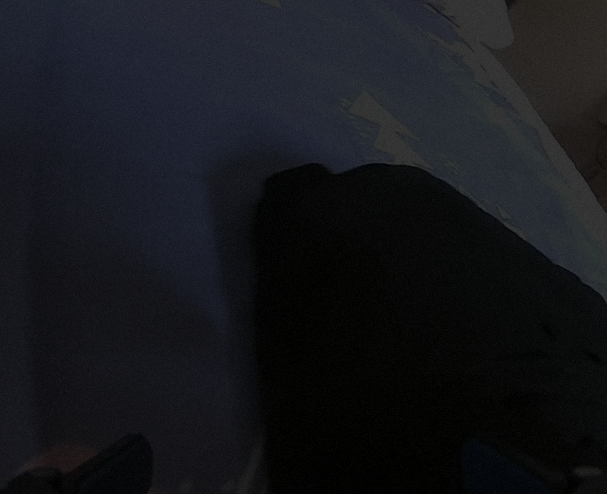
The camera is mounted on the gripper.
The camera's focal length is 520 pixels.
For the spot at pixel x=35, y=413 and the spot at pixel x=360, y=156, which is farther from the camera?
spot at pixel x=360, y=156
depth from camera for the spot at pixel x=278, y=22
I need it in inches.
20
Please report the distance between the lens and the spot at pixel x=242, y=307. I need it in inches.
9
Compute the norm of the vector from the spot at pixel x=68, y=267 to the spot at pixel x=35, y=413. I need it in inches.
3
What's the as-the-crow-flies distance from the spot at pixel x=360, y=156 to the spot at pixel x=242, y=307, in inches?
8
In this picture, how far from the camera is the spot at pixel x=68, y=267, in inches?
8
